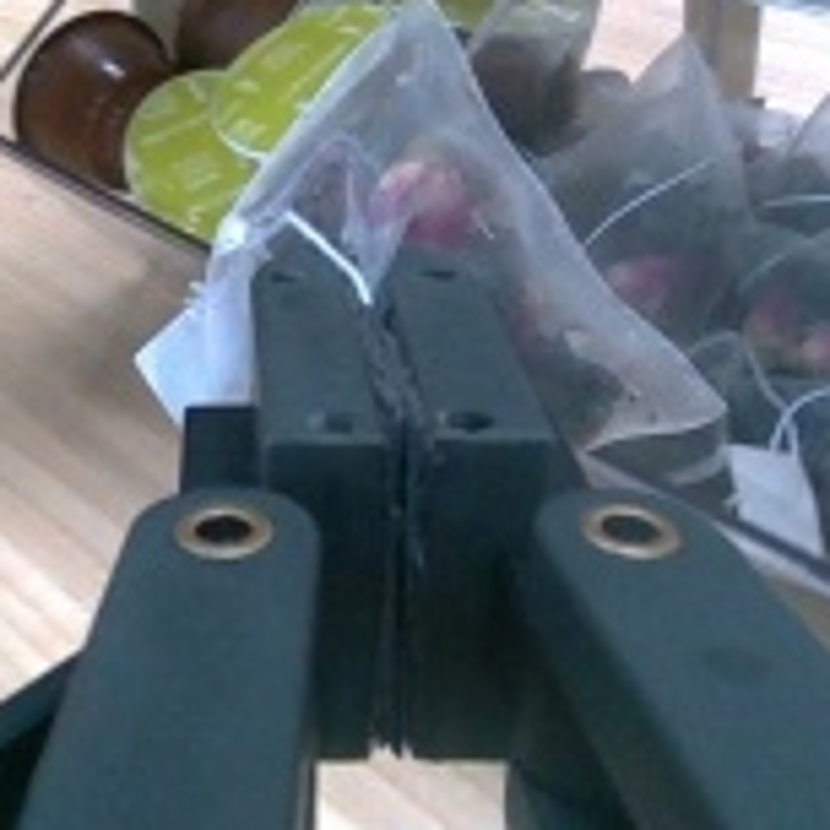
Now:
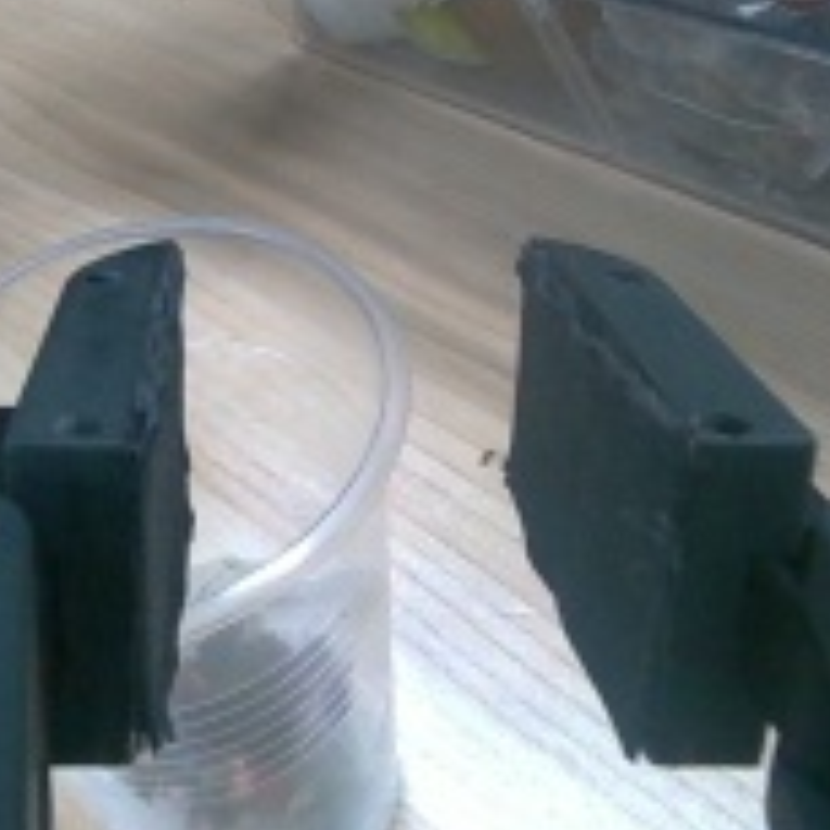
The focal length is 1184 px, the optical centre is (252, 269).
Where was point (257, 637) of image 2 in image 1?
out of view
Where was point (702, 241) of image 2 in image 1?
hidden
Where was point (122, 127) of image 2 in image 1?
out of view
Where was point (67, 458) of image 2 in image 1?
on the gripper
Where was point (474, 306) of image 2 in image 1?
hidden
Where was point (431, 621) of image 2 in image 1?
out of view
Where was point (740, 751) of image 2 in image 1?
on the gripper
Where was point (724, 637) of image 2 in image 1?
on the gripper
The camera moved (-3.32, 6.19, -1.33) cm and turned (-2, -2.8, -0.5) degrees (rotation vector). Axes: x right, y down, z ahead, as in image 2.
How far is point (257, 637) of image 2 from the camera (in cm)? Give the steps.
In image 1: out of view, so can't triangulate
Depth ≈ 12.9 cm
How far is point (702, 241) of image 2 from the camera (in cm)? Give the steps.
In image 1: hidden, so can't triangulate
Depth ≈ 28.7 cm
